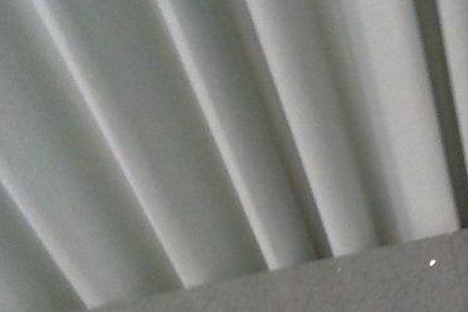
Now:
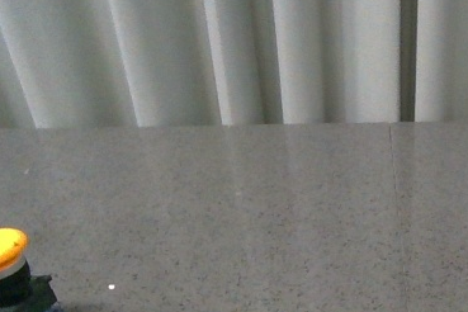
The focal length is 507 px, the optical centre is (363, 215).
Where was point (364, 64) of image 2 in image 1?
[409, 176]
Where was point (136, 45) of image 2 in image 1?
[165, 213]
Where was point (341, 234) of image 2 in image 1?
out of view
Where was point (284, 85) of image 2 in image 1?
[327, 216]
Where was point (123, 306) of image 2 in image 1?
out of view
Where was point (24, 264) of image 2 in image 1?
out of view
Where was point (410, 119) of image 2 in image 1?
out of view
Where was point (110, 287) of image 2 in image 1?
out of view
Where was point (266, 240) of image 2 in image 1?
out of view
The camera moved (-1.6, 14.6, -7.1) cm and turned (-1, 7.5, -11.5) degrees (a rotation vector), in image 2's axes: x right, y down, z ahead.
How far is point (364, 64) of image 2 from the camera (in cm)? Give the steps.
Same point in image 1: (409, 176)
Lens distortion: small
Corrected for the turn = (409, 176) rotated by (1, -7.5, 11.5) degrees = (351, 171)
Parallax in y = 171 − 64 = 107 px
Pixels from centre = 171 − 215 = -44 px
Depth = (focal length × move down − pixels from centre × move ahead) / parallax = (507 × 14.6 − (-44) × (-7.1)) / 107 = (7402.2 − 312.4) / 107 = 7089.8 / 107 = 66.3 cm
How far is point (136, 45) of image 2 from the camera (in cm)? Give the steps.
Same point in image 1: (165, 213)
Lens distortion: small
Corrected for the turn = (165, 213) rotated by (1, -7.5, 11.5) degrees = (90, 155)
Parallax in y = 155 − 45 = 110 px
Pixels from centre = 155 − 215 = -60 px
Depth = (focal length × move down − pixels from centre × move ahead) / parallax = (507 × 14.6 − (-60) × (-7.1)) / 110 = (7402.2 − 426) / 110 = 6976.2 / 110 = 63.4 cm
